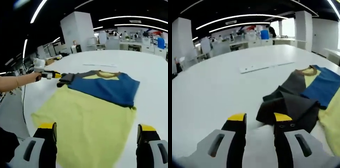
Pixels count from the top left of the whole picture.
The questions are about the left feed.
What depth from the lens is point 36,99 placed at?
14.54 inches

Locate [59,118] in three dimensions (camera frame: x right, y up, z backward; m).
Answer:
(-0.085, -0.112, -0.221)

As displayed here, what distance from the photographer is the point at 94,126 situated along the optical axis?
0.553 feet

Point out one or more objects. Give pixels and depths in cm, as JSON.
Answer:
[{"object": "pale strip", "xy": [97, 65], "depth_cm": 52.5}]

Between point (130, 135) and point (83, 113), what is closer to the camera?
point (130, 135)

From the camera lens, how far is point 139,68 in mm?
347

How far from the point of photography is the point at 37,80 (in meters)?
0.393

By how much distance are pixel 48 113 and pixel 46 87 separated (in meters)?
0.243

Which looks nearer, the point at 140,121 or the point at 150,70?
the point at 140,121

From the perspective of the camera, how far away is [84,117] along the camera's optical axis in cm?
20.2

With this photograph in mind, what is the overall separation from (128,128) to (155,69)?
44.0cm

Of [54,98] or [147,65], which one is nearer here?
[54,98]

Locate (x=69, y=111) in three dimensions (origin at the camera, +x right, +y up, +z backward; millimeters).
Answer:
(-51, -91, -237)

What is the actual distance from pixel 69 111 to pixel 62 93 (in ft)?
0.395

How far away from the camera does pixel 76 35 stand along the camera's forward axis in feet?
8.174

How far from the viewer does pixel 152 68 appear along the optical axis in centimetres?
31.4

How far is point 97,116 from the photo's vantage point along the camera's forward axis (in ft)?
0.628

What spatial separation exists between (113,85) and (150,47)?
7.020 feet
